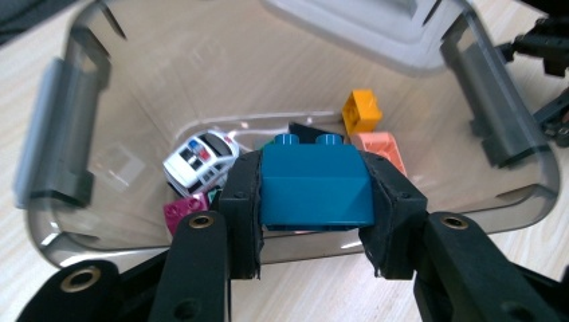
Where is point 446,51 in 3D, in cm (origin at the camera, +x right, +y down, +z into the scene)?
(11.0, -7.5, 19.8)

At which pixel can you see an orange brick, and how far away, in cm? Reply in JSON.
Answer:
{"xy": [361, 112], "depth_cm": 25.3}

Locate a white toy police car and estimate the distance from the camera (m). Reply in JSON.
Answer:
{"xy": [200, 160], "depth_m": 0.222}

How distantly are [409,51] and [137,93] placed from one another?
11.24 inches

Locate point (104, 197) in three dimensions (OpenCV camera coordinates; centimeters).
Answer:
(-9.7, 2.0, 15.6)

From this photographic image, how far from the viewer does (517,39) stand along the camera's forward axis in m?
0.293

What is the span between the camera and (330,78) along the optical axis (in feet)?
1.032

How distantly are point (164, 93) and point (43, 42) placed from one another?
19.5 centimetres

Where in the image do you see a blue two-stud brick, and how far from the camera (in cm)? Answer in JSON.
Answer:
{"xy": [316, 184], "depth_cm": 9.0}

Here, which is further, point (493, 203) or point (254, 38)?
point (254, 38)

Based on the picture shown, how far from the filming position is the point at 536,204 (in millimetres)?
132

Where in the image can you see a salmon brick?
[383,148]

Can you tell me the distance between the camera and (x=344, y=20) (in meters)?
0.342

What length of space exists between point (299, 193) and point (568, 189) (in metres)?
0.326

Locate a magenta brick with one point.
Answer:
[184,212]

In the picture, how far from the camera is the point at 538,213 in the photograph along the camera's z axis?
13.0 centimetres

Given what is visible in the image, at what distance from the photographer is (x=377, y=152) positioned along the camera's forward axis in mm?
255

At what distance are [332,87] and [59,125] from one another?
0.241 m

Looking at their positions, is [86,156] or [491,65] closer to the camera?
[86,156]

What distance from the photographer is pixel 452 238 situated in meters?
0.064

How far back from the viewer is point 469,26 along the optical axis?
0.181 metres
